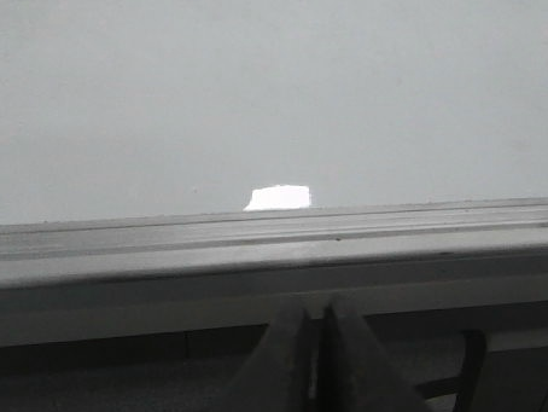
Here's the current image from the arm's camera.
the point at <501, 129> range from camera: 21 cm.
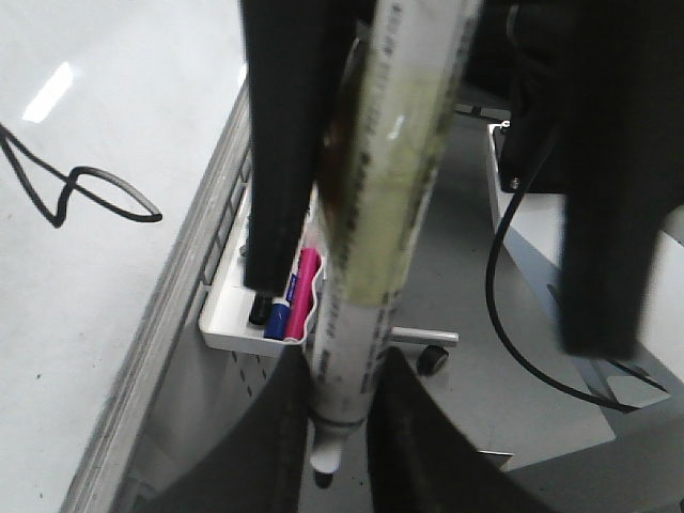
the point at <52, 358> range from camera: 21 cm.
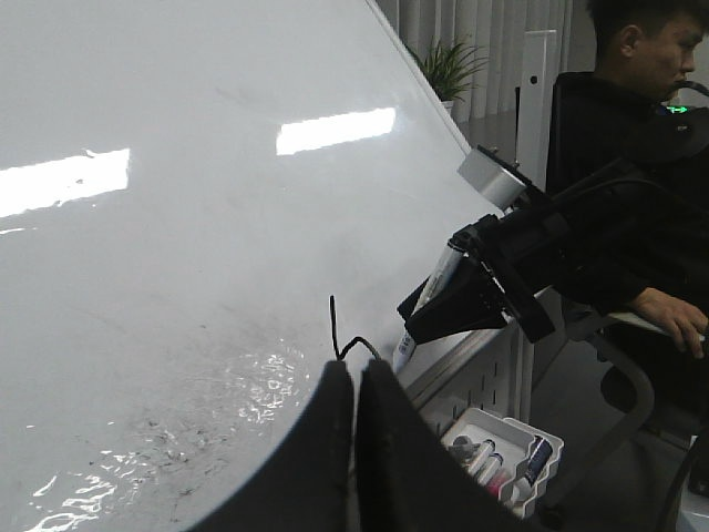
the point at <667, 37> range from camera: 105 cm.
